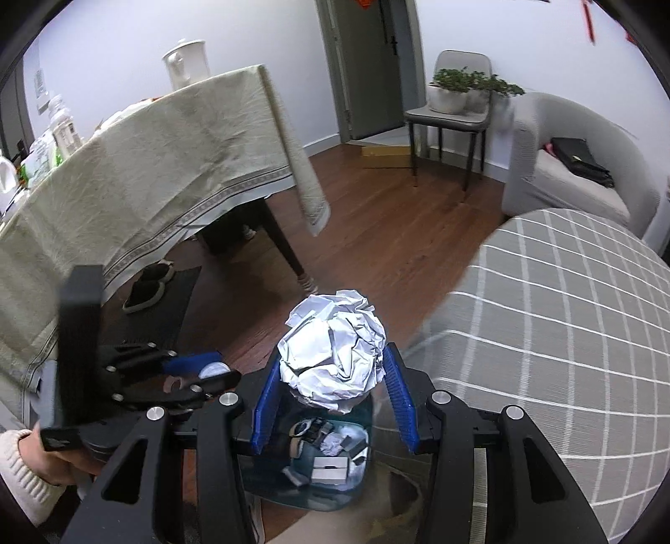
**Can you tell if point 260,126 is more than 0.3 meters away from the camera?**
Yes.

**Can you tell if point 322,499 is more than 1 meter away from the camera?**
No.

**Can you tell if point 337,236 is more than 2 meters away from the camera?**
No.

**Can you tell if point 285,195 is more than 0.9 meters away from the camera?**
Yes.

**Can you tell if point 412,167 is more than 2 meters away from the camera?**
No.

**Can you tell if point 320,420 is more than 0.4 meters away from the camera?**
Yes.

